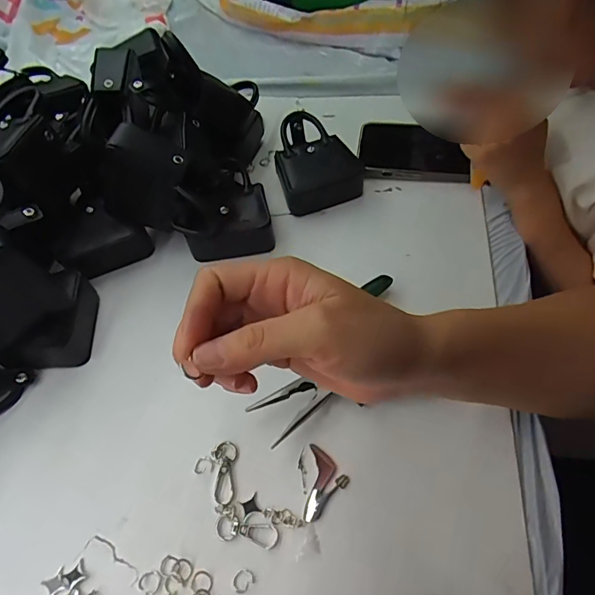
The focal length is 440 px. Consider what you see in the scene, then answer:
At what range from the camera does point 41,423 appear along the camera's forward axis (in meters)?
0.33

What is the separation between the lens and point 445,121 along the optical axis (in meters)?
0.48

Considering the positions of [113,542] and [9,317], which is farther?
[9,317]

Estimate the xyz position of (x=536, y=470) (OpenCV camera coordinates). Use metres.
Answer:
(0.154, 0.111, 0.284)

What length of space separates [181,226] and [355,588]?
0.959 ft

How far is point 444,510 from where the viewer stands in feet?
0.92

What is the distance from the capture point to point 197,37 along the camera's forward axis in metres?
0.69

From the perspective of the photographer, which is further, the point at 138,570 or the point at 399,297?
the point at 399,297

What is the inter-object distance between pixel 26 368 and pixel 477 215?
1.416 ft

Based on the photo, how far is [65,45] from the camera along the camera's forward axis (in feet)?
2.15

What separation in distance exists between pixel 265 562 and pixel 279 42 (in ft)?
2.05

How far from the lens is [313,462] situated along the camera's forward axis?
29.8cm

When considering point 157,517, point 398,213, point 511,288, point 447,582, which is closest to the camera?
point 447,582

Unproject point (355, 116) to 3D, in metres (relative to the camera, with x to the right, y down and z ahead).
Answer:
(0.070, -0.219, 0.534)

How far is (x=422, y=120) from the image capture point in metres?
0.50

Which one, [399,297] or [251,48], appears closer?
[399,297]

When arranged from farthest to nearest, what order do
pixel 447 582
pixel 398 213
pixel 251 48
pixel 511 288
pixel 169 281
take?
pixel 251 48 → pixel 398 213 → pixel 169 281 → pixel 511 288 → pixel 447 582

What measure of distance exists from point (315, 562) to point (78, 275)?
0.908ft

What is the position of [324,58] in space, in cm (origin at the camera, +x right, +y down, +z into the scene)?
(3.7, -32.5, 60.1)

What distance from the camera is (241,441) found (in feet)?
1.02

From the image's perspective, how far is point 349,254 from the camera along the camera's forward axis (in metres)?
0.46

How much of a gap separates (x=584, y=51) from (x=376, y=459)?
37.1 centimetres

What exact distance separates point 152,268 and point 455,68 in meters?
0.45
